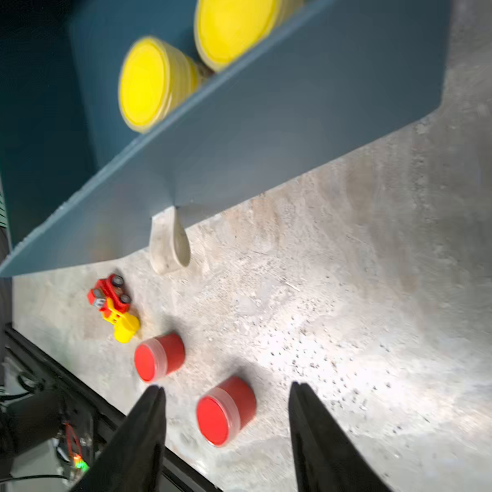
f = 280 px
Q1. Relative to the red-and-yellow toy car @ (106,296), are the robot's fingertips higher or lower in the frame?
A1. In the frame, the robot's fingertips appear lower than the red-and-yellow toy car @ (106,296).

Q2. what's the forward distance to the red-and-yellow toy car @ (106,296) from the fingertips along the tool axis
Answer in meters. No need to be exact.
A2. Approx. 0.18 meters.

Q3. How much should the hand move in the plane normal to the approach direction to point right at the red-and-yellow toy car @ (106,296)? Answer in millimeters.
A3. Shift 120 millimeters left and 90 millimeters down.

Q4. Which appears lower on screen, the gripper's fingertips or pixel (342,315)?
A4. The gripper's fingertips are lower in the picture.

